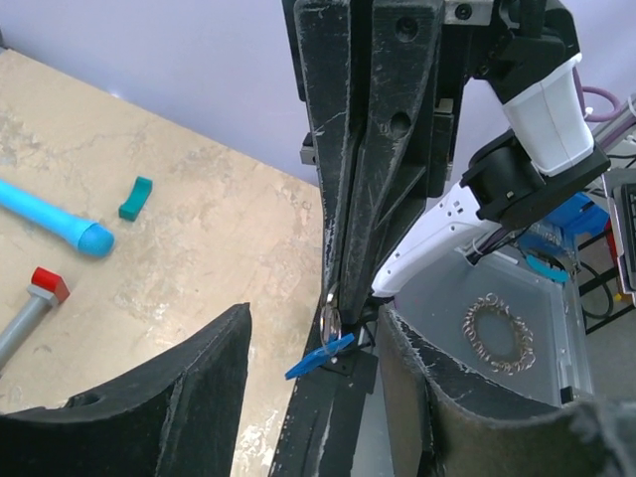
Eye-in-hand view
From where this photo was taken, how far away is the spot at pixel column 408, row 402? 8.7 centimetres
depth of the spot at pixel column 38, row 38 83.4 centimetres
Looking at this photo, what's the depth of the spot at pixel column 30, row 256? 62.7 centimetres
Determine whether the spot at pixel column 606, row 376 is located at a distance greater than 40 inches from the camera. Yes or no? Yes
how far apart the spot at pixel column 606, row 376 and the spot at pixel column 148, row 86 233.2 centimetres
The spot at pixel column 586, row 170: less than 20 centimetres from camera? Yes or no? No
